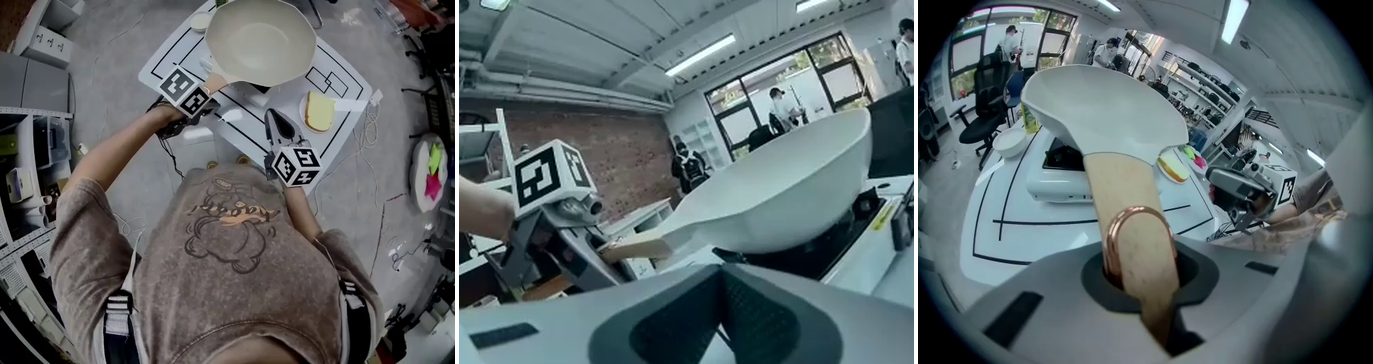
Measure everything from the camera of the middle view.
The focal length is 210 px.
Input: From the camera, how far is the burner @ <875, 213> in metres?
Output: Depth: 0.21 metres.
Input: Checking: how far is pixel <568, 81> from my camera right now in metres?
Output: Roughly 2.74 metres.
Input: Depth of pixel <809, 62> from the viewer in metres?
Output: Estimated at 3.33 metres.
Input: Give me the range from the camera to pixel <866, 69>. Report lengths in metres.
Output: I'd estimate 2.68 metres.
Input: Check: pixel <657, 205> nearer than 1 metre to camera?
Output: No
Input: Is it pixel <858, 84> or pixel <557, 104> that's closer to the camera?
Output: Pixel <557, 104> is closer to the camera.
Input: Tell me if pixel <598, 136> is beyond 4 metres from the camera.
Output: No
